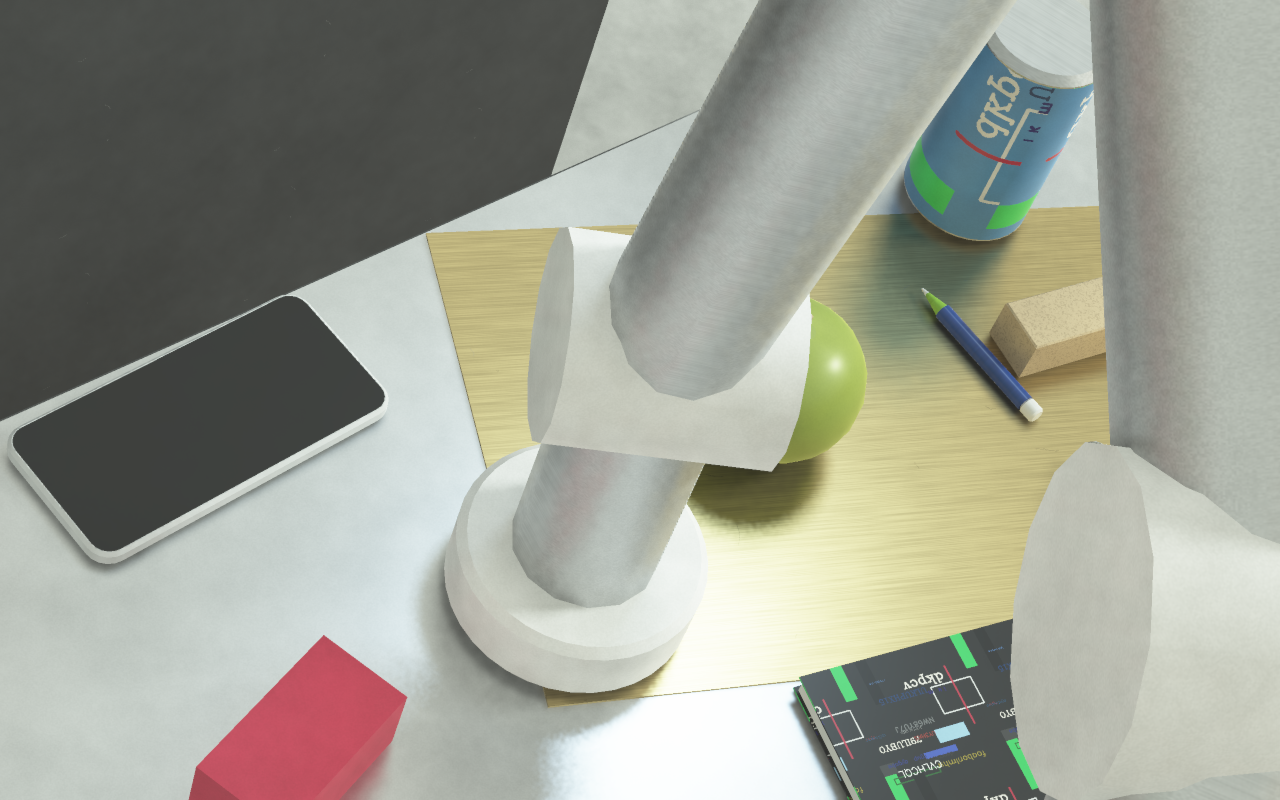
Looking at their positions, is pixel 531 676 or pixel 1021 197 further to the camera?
pixel 1021 197

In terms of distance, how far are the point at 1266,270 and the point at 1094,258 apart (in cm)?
77.1

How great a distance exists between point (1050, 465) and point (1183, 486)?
0.665m

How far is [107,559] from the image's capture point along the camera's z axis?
107.6 cm

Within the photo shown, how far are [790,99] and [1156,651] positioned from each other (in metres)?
0.268

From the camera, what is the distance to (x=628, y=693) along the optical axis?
1.103 m

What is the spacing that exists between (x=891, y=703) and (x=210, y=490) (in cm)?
30.6

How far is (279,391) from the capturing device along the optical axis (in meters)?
1.143

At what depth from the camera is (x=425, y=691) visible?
42.57 inches

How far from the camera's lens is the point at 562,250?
981 mm

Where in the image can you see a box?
(1052,328)

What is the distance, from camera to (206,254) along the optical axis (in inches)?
65.27

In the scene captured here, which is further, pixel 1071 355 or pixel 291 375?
pixel 1071 355

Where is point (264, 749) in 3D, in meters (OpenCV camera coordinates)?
(-0.145, 0.135, 1.006)

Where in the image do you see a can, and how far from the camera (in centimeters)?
(1005,122), 124.0 centimeters

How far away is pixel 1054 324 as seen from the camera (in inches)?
49.46

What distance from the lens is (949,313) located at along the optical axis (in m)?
1.266

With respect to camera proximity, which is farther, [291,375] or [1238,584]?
[291,375]

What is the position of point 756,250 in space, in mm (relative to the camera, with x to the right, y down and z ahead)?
(38, -49, 848)
